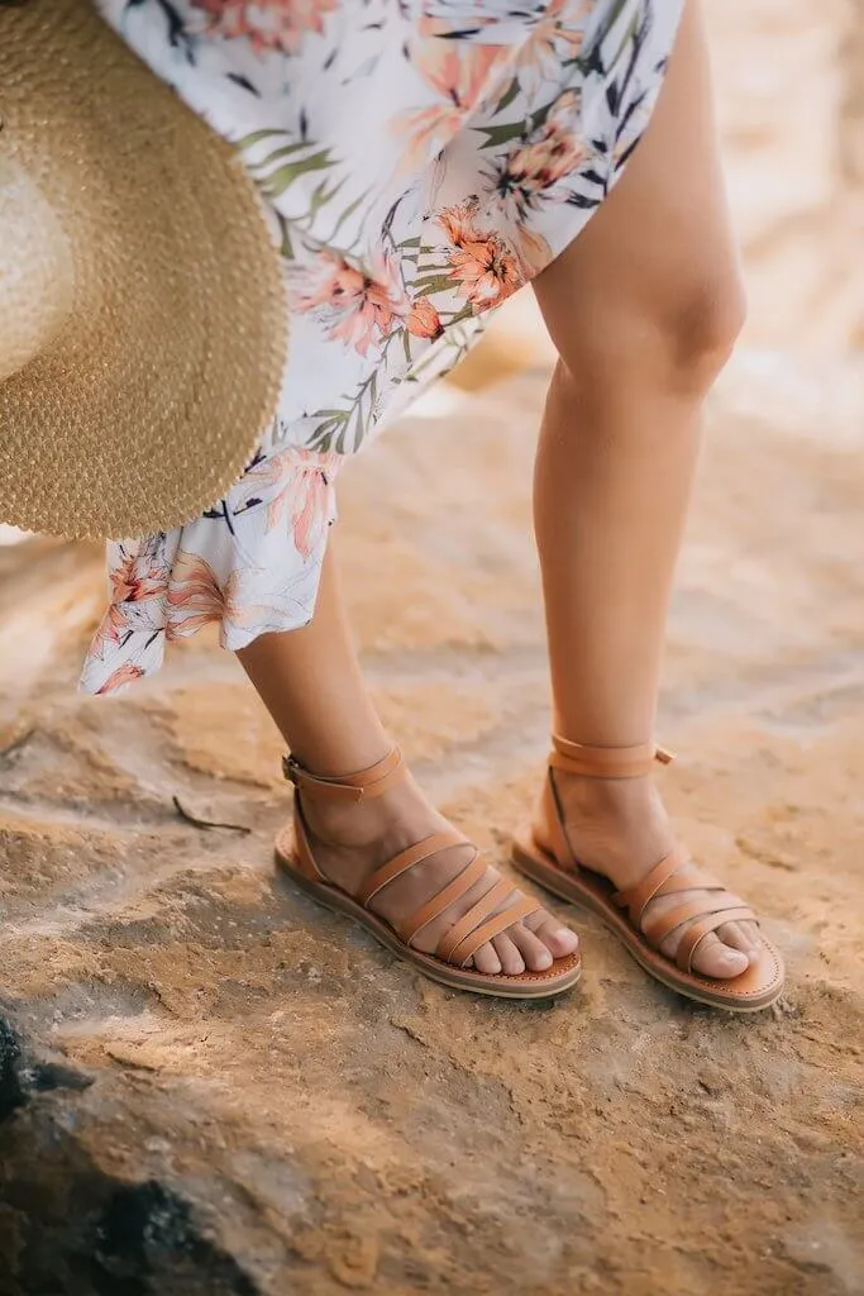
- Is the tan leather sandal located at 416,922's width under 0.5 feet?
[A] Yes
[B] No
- [A] Yes
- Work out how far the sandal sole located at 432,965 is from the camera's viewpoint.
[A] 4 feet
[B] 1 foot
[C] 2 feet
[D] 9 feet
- [A] 4 feet
